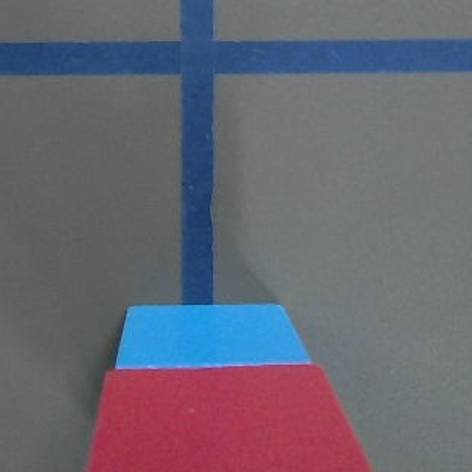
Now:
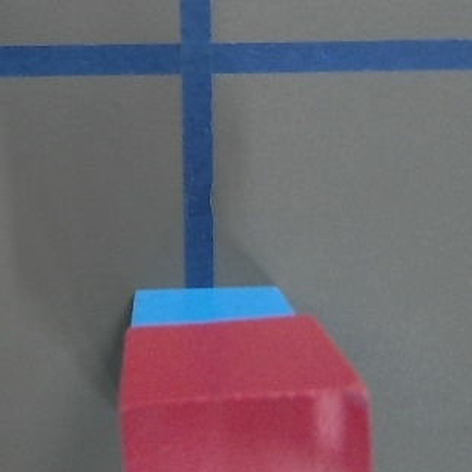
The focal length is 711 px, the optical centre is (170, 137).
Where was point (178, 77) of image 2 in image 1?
[178, 77]
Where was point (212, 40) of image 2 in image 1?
[214, 38]
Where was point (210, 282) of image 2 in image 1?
[209, 299]
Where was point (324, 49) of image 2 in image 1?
[335, 49]
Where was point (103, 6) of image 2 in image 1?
[97, 1]
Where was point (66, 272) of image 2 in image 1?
[55, 285]
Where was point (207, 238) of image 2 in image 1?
[207, 251]
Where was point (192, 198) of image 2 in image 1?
[191, 208]
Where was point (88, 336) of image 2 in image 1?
[77, 354]
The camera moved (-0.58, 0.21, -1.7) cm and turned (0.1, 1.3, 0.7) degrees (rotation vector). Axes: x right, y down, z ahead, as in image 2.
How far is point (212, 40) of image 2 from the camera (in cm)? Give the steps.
Match in image 1: (214, 38)
Lens distortion: small
Without the rotation = (214, 38) rotated by (-0.1, -1.3, -0.7) degrees = (197, 39)
Parallax in x = 197 - 212 = -15 px
Pixels from centre = 197 - 170 = 27 px
Depth = (focal length * move right - pixels from centre * move ahead) / parallax = (711 * (-0.58) - 27 * (-1.7)) / (-15) = (-412.38 - (-45.9)) / (-15) = -366.48 / (-15) = 24.4 cm
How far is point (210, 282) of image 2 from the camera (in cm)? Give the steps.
Match in image 1: (209, 299)
Lens distortion: small
Without the rotation = (209, 299) rotated by (-0.1, -1.3, -0.7) degrees = (195, 300)
Parallax in y = 300 - 282 = 18 px
Pixels from centre = 300 - 137 = 163 px
Depth = (focal length * move down - pixels from centre * move ahead) / parallax = (711 * 0.21 - 163 * (-1.7)) / 18 = (149.31 - (-277.1)) / 18 = 426.41 / 18 = 23.7 cm
